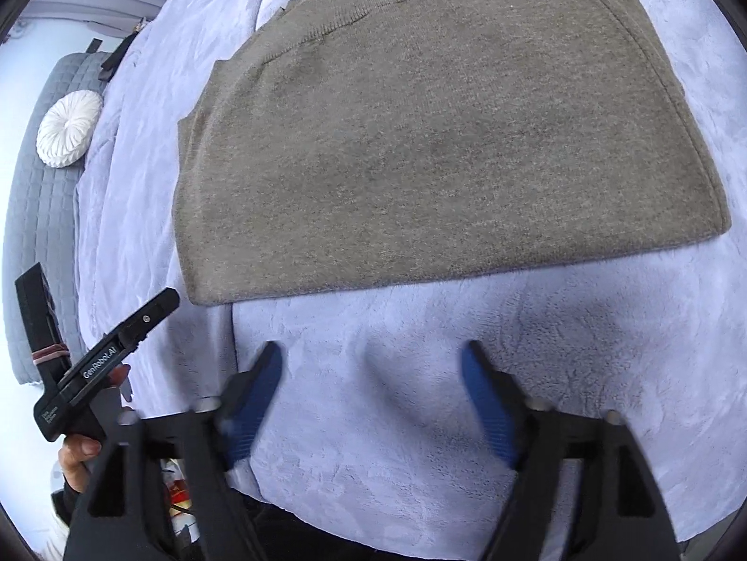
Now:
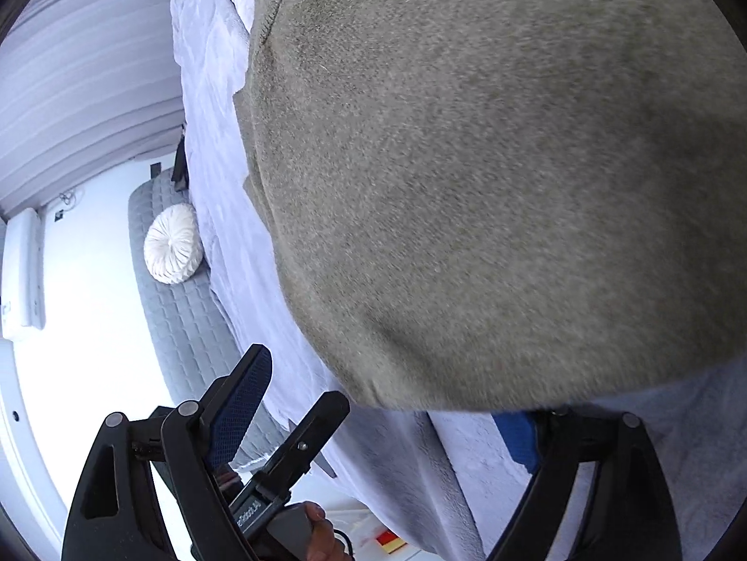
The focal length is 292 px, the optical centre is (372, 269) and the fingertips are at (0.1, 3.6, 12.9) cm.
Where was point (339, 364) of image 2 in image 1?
[189, 266]
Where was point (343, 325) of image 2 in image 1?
[206, 238]
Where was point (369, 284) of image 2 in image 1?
[236, 215]
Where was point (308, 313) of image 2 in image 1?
[186, 224]
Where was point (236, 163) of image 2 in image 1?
[181, 101]
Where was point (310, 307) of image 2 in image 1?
[190, 220]
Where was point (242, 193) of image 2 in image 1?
[172, 125]
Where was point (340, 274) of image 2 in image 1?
[223, 205]
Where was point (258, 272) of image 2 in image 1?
[148, 188]
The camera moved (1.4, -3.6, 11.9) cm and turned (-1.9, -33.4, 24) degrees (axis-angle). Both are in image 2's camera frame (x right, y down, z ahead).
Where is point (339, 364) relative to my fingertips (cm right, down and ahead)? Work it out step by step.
In image 1: (189, 266)
Lens distortion: too large to triangulate
Depth ≈ 17.9 cm
Right of the camera ≈ -2.1 cm
Down from the camera ≈ 6.0 cm
From the fingertips = (right, down, depth) - fingertips = (-2.1, 6.0, 17.9) - (0.1, 3.6, 12.9) = (-2.2, 2.4, 5.0) cm
Between the fingers? no
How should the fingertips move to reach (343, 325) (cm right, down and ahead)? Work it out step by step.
In image 1: (206, 238)
Lens distortion: too large to triangulate
Depth ≈ 15.8 cm
Right of the camera = (x - centre x) · depth / focal length = (343 - 372) · 15.8 / 292 = -1.6 cm
Down from the camera = (y - centre y) · depth / focal length = (325 - 269) · 15.8 / 292 = 3.0 cm
From the fingertips = (right, down, depth) - fingertips = (-1.6, 3.0, 15.8) - (0.1, 3.6, 12.9) = (-1.7, -0.6, 2.9) cm
Between the fingers? no
